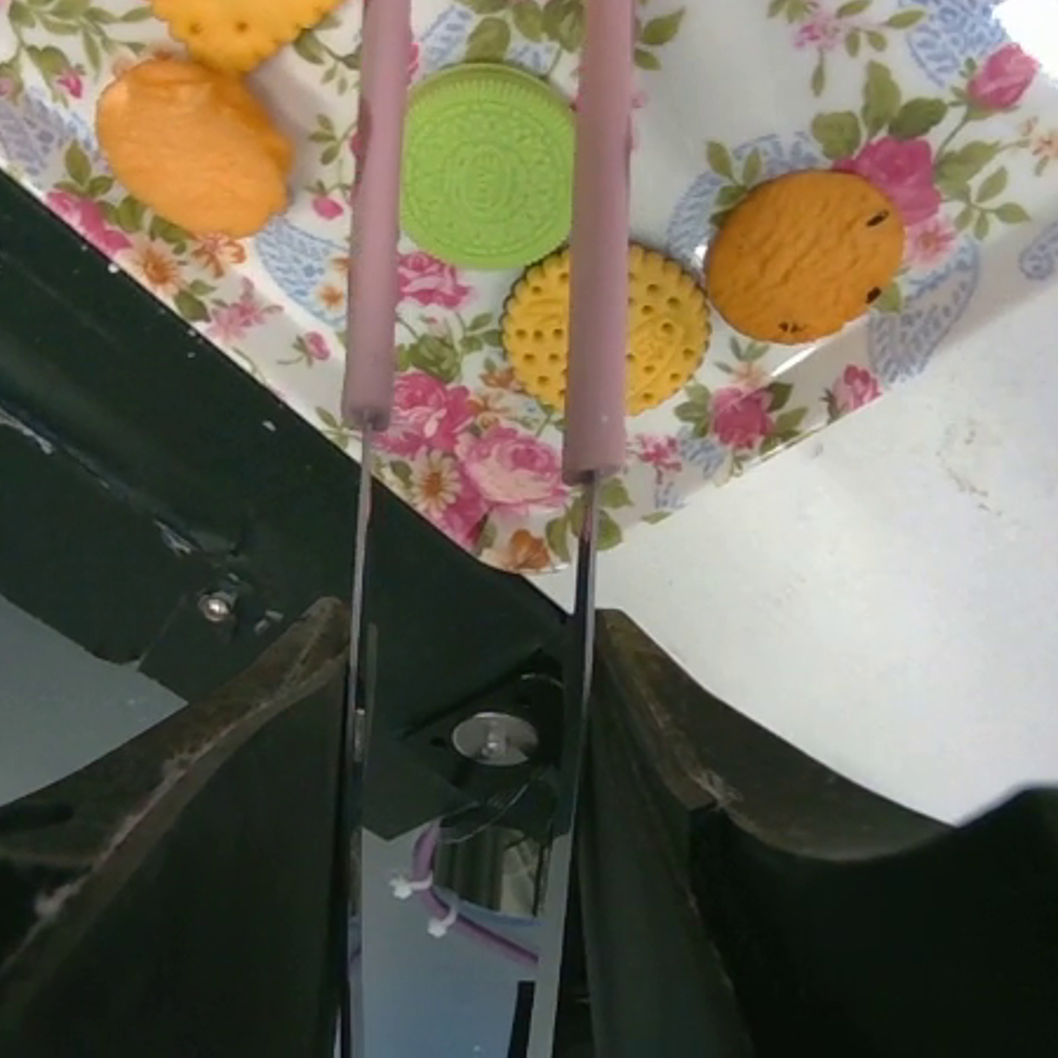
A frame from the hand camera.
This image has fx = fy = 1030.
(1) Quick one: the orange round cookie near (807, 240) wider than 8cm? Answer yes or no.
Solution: no
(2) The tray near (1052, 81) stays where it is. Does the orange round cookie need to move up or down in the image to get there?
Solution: up
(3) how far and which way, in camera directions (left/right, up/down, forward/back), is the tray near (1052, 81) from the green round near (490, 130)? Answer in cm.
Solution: 11.4 right; 0.8 up; 0.6 back
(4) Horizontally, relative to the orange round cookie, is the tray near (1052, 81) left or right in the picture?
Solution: right
